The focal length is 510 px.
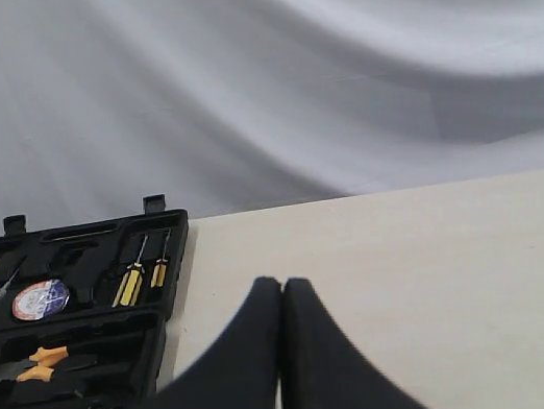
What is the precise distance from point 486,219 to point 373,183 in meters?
0.466

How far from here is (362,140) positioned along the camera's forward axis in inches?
40.25

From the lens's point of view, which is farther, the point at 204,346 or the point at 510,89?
the point at 510,89

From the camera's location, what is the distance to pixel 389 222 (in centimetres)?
62.5

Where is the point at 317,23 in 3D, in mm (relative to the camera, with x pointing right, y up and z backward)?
(81, 324, -912)

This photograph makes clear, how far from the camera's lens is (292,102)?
3.269 ft

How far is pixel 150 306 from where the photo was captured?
0.498 m

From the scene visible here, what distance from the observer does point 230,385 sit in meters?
0.072

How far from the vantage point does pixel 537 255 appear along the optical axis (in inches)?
20.52

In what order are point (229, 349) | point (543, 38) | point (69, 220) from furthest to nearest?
point (69, 220) → point (543, 38) → point (229, 349)

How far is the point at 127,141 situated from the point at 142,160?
0.049 metres

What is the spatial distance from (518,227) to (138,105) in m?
0.739

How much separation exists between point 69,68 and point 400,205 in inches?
27.64

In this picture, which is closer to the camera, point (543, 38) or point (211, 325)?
point (211, 325)

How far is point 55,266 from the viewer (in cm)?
59.9

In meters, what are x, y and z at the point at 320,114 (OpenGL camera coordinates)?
(0.095, 0.177, -1.003)

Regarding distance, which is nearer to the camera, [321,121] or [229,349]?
[229,349]

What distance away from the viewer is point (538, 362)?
0.396m

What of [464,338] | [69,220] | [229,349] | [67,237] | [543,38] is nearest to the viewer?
[229,349]

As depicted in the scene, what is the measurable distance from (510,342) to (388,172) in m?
0.657

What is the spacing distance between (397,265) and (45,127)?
0.814 m

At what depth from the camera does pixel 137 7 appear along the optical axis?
94.4cm

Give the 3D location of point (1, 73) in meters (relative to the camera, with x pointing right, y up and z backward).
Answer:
(-0.527, 0.255, -0.999)
